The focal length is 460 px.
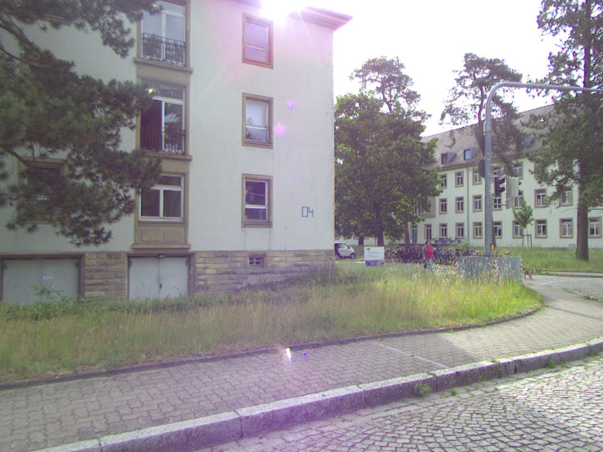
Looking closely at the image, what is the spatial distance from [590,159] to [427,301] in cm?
2329

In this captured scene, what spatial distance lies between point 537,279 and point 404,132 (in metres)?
19.7

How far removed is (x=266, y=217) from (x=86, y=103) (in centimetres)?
1081

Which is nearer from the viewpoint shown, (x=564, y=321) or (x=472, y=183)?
(x=564, y=321)

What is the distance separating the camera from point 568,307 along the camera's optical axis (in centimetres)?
1048

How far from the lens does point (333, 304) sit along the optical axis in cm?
794

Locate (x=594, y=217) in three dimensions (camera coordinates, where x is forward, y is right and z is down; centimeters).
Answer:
(5050, 3150, -90)

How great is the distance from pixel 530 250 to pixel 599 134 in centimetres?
879

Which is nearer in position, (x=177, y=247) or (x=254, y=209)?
(x=177, y=247)

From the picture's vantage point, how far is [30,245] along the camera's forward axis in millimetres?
16027

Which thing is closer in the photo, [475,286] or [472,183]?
[475,286]

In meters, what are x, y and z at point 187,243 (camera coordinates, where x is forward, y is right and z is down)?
(18.85, -4.67, 0.67)

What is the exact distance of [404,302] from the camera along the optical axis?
8.33 meters

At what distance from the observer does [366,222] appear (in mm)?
36382

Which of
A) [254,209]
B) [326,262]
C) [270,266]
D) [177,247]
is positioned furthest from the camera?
[254,209]

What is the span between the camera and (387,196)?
35.3 metres

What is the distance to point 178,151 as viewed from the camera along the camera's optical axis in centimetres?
1868

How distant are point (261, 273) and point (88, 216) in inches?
436

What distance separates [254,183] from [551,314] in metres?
17.0

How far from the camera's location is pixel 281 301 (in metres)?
9.18

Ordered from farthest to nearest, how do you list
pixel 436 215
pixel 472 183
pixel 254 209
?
pixel 436 215
pixel 472 183
pixel 254 209

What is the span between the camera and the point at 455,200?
66983 mm

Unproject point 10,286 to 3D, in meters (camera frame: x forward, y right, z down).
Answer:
(16.01, -10.17, 2.03)
